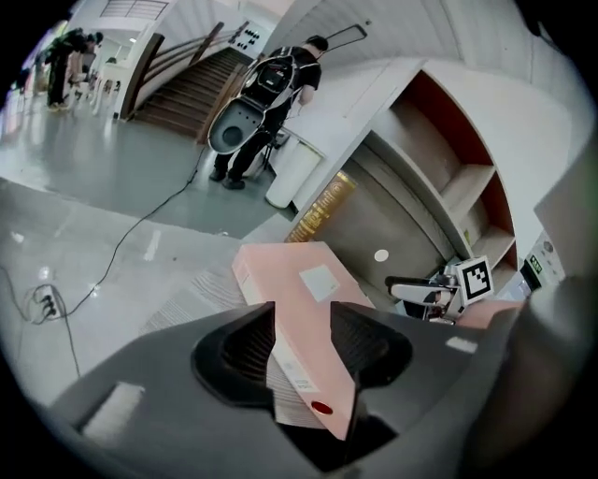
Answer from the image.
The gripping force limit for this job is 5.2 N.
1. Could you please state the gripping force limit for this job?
The gripping force limit for this job is 5.2 N.
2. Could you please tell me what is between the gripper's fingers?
A pink box-like object
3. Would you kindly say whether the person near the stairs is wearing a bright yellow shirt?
No, the person near the stairs is wearing dark clothing.
4. Which is closer to the camera if you compare the box seen at (300, 280) and the point at (184, 210)? Use a full sentence.
Comparing the box seen at (300, 280) and the point at (184, 210), the smaller distance from the camera belongs to the box seen at (300, 280).
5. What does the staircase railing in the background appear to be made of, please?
Wood
6. between the point at (345, 355) and the point at (260, 209) which is further from camera
Use a full sentence.
Of the point at (345, 355) and the point at (260, 209), the camera is farther from the point at (260, 209).
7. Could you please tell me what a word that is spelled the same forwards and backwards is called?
A palindrome
